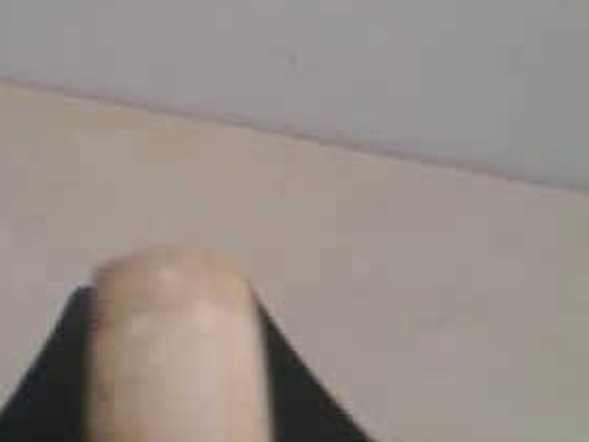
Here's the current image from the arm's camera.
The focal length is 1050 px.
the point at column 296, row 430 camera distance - 90 mm
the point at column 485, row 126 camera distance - 453 mm
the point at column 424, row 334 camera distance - 409 mm
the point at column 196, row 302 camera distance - 100 mm
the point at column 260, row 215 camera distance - 477 mm
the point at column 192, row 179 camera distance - 507 mm
